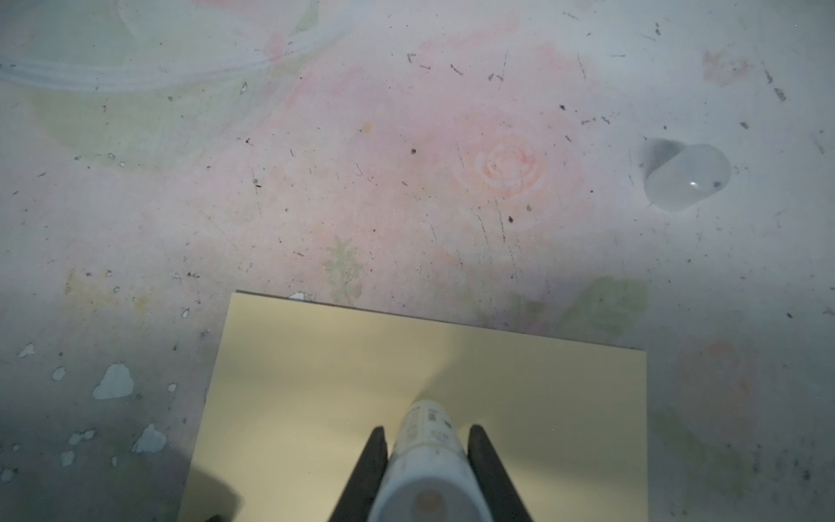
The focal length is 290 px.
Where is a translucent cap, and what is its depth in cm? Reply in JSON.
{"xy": [686, 179], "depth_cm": 14.7}
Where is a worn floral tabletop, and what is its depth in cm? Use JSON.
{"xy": [316, 181], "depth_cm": 17.4}
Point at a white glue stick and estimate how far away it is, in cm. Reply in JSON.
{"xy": [424, 451], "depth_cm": 7.6}
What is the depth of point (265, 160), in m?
0.18
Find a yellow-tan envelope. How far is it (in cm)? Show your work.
Location: (407, 361)
Opposite edges: (205, 407), (645, 407)
Apparent size = 645 - 205 = 440 px
Real size ≈ 22.3 cm
Depth = focal length × real size / apparent size = 290 × 22.3 / 440 = 14.7 cm
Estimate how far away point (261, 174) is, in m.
0.18
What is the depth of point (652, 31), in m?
0.19
